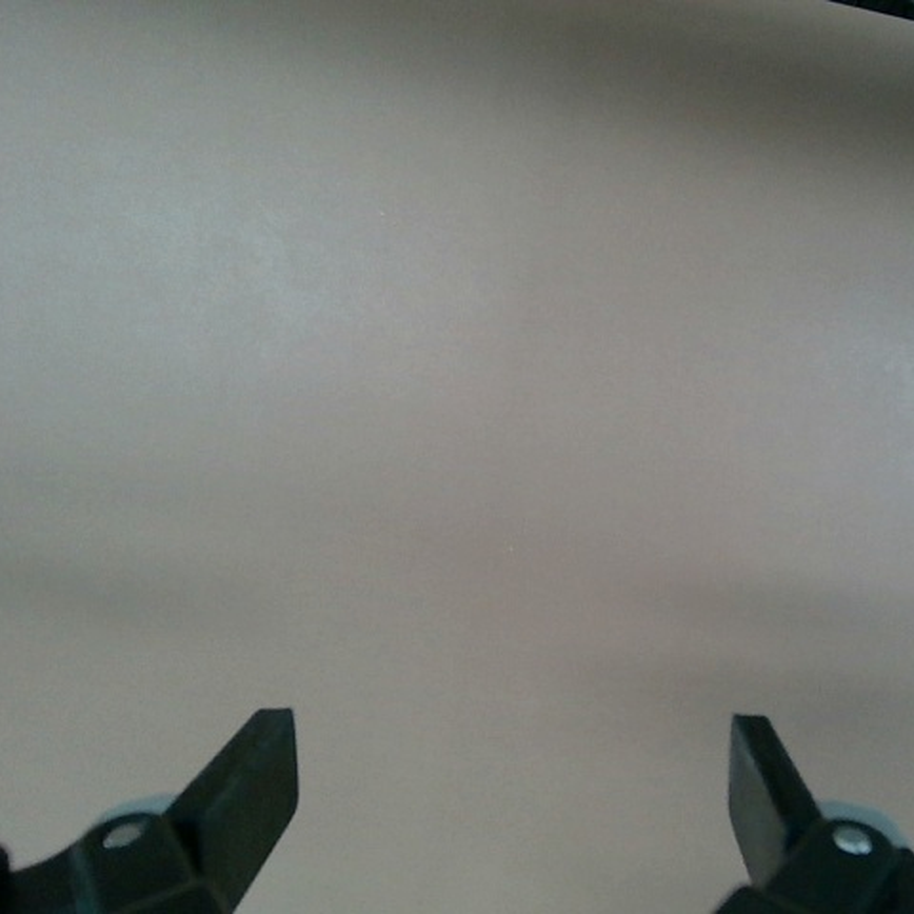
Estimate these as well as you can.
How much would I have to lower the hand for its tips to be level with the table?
38.9 cm.
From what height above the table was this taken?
54.8 cm.
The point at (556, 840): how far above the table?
0.0 cm.
